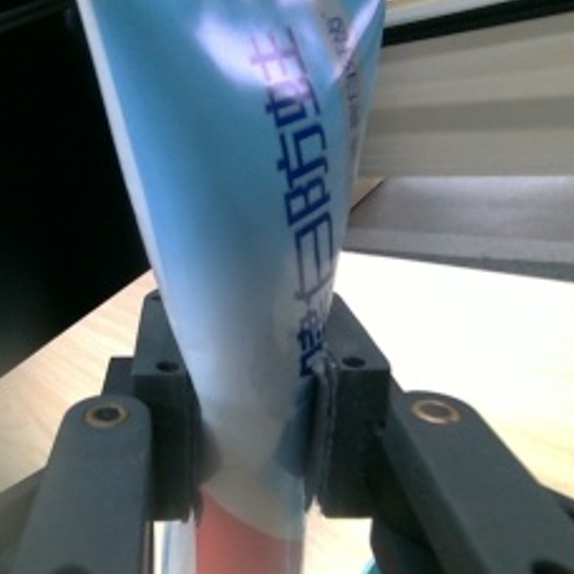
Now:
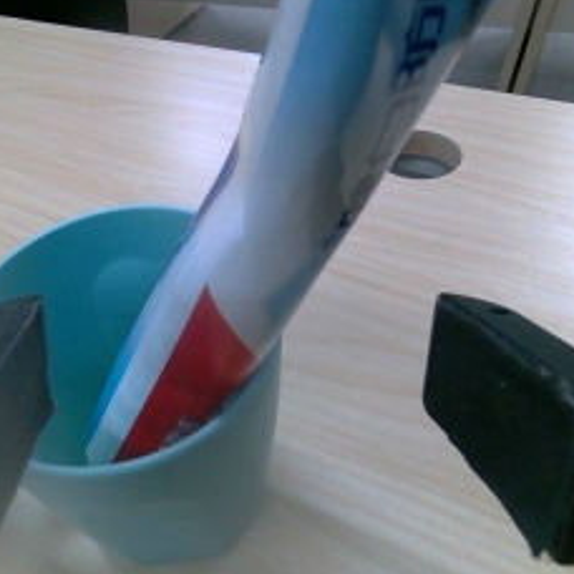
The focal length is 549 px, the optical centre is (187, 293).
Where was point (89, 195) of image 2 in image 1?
hidden
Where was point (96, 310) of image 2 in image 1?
out of view
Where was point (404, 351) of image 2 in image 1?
out of view
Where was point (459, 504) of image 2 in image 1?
out of view
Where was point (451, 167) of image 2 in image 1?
out of view
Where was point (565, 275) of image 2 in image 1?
out of view
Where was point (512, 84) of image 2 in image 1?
out of view
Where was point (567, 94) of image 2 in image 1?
out of view
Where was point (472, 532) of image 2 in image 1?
out of view
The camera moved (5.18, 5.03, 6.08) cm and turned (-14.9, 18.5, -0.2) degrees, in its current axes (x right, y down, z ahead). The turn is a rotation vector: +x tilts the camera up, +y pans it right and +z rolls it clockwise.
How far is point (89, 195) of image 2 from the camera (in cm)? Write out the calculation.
Match in image 1: hidden, so can't triangulate
Depth ≈ 35.1 cm
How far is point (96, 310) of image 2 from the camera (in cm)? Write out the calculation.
Match in image 1: out of view, so can't triangulate
Depth ≈ 18.8 cm
